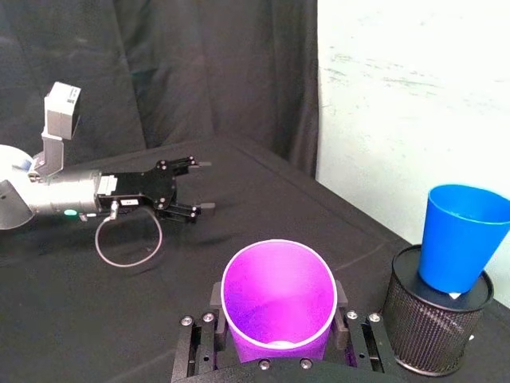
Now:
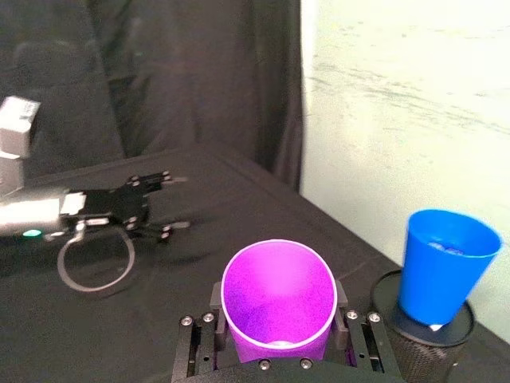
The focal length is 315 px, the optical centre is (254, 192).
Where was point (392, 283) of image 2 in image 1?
[412, 257]
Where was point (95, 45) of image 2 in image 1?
[119, 40]
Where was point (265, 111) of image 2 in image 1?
[282, 102]
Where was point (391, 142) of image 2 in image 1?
[408, 131]
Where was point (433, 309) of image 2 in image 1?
[452, 279]
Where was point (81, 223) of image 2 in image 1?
[115, 203]
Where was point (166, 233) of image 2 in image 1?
[194, 213]
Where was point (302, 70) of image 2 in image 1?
[318, 62]
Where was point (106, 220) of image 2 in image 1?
[137, 201]
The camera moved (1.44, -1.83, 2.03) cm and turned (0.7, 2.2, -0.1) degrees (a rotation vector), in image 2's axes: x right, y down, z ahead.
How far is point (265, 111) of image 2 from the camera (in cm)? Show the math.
Same point in image 1: (282, 102)
Lens distortion: small
Corrected for the turn = (282, 102) rotated by (-0.7, -2.2, 0.1) degrees = (270, 106)
Disparity in x = 270 - 265 = 5 px, too small to triangulate
Estimated depth: about 92.4 cm
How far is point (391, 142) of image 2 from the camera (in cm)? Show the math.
Same point in image 1: (408, 131)
Lens distortion: small
Corrected for the turn = (408, 131) rotated by (-0.7, -2.2, 0.1) degrees = (393, 136)
Disparity in y = 136 - 142 = -6 px, too small to triangulate
Estimated depth: about 72.5 cm
